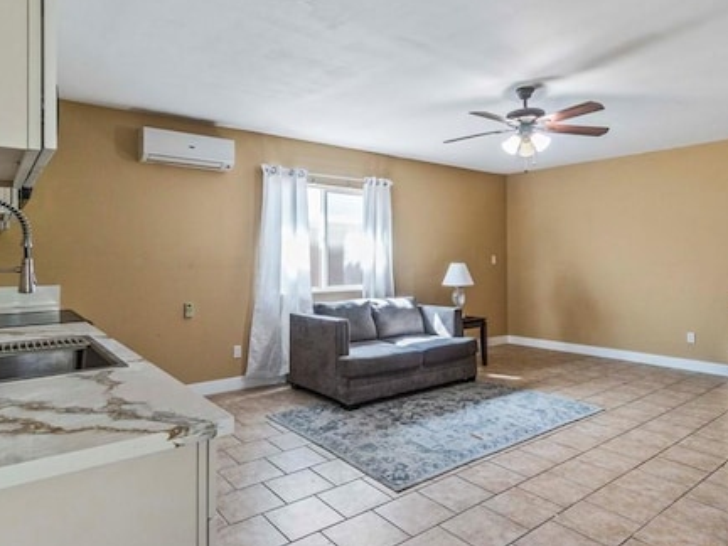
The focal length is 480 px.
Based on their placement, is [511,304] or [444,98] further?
[511,304]

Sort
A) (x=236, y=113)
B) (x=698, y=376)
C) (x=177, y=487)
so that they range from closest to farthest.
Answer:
1. (x=177, y=487)
2. (x=236, y=113)
3. (x=698, y=376)

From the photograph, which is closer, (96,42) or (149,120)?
(96,42)

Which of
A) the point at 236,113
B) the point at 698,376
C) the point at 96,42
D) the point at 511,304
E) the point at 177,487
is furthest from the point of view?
the point at 511,304

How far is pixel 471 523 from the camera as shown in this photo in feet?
7.26

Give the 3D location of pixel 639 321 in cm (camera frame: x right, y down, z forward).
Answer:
(322, 57, 554)

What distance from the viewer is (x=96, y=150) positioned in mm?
3868

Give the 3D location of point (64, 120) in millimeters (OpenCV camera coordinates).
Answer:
(-2248, -1143, 3719)

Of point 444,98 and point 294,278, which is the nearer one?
point 444,98

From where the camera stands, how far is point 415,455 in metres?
2.94

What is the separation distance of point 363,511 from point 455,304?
367 cm

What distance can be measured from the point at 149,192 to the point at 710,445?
4555mm

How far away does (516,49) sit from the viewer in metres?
2.83

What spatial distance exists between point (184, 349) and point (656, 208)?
5.20 m

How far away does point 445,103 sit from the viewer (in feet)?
12.5

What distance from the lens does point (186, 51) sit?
287cm

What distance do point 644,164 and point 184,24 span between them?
16.7ft

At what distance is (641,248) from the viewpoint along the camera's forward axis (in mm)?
5528

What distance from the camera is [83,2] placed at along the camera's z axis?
2344mm

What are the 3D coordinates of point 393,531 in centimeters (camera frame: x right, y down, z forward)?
(13, 117, 215)

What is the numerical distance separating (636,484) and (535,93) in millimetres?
2646

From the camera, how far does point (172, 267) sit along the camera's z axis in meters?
4.21

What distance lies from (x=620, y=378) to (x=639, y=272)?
4.66ft
